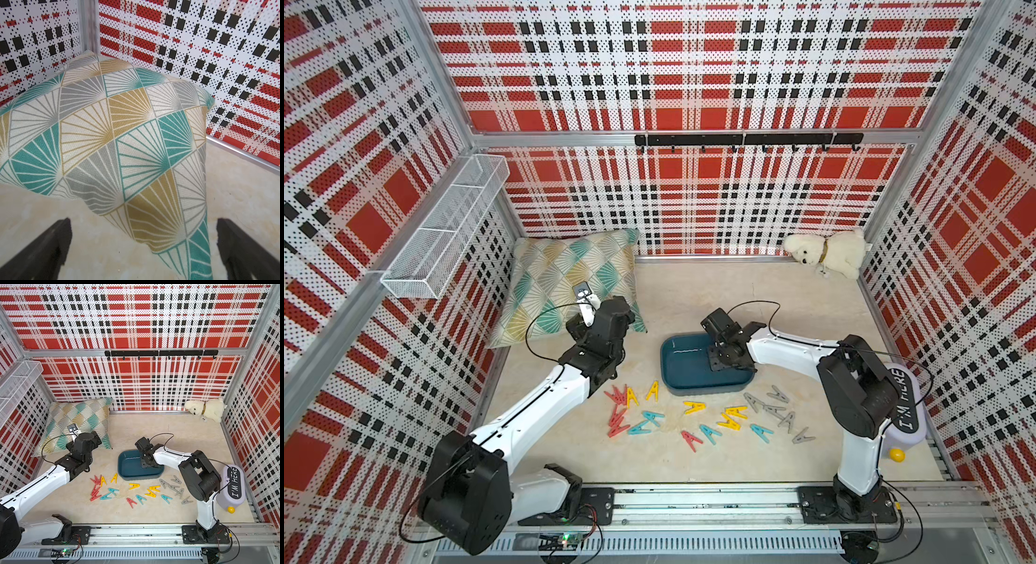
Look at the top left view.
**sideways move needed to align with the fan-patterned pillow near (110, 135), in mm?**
left 43

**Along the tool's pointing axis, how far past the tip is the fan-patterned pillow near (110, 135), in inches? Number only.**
4.9

